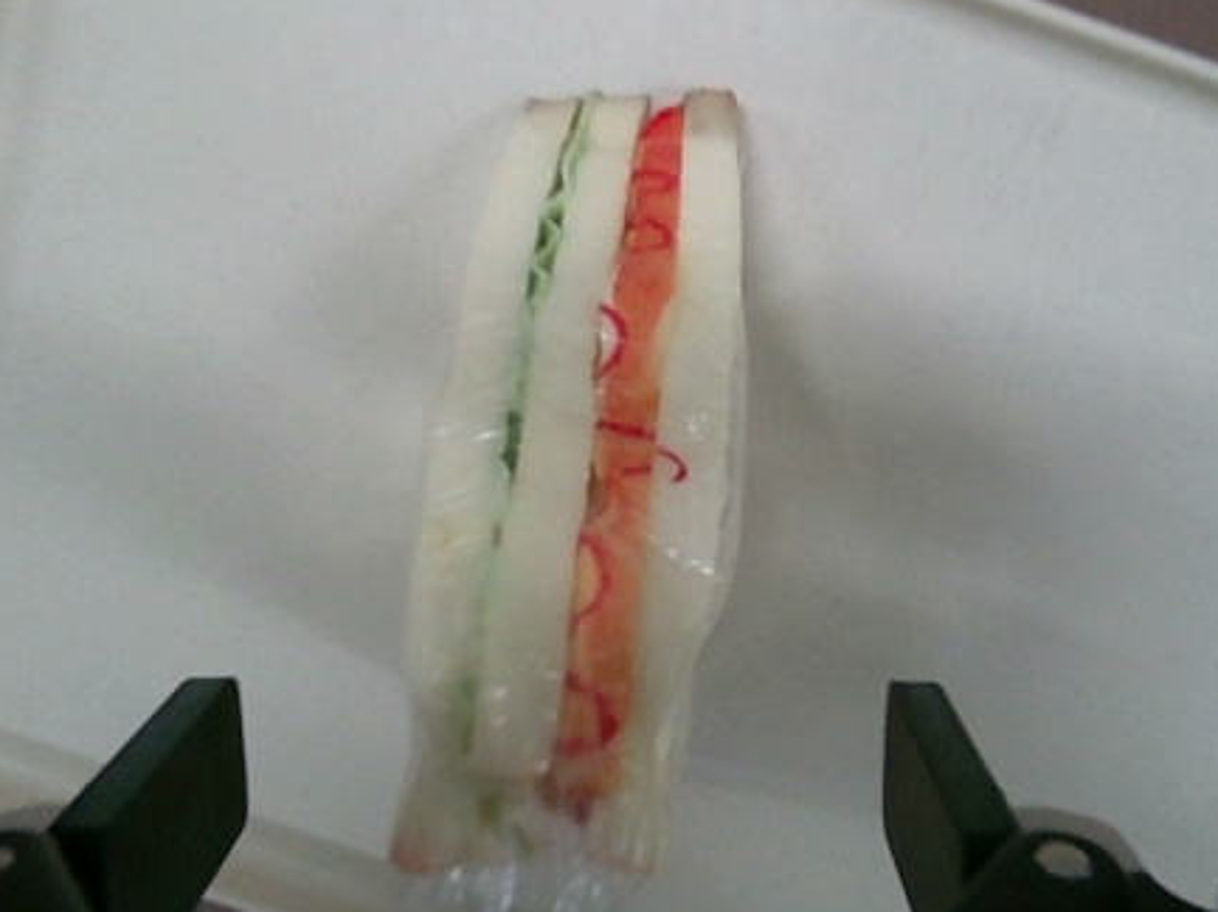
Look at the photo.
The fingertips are 4 in off the work surface.
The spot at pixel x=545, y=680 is 4 in above the work surface.
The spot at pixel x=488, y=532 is 3 in above the work surface.
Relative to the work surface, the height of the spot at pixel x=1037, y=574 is 0 in.
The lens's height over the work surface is 9 in.
